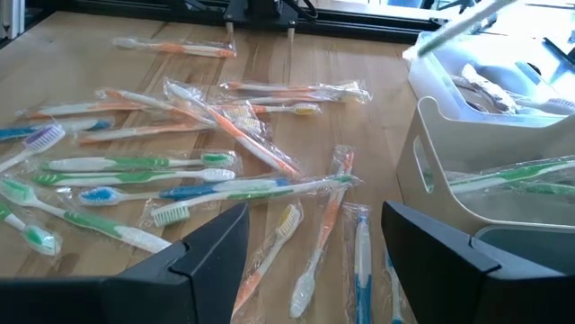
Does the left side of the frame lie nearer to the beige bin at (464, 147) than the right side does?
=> no
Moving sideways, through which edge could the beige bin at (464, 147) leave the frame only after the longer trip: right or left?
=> left
